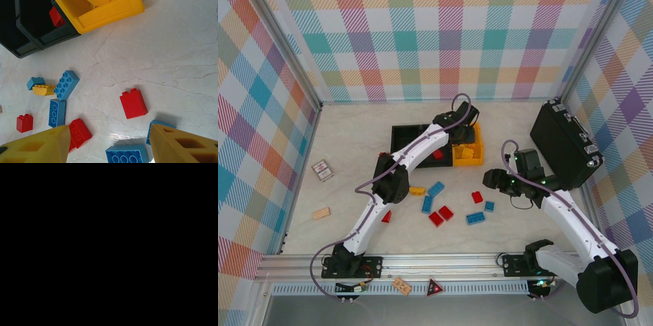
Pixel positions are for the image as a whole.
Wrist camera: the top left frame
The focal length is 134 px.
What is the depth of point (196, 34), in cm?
17.1
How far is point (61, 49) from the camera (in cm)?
31.9
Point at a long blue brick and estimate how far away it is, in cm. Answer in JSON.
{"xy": [67, 84], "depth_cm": 28.2}
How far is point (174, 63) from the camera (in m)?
0.19
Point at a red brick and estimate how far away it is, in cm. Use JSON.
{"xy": [133, 103], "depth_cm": 20.5}
